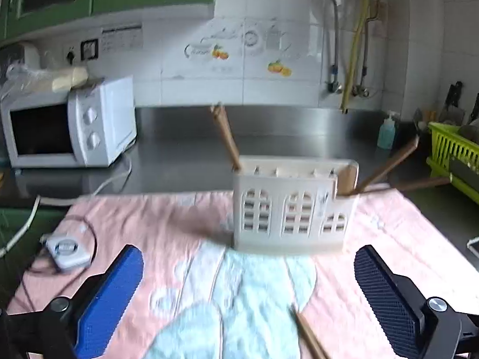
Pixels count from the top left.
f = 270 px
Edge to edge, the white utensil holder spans 188 millimetres.
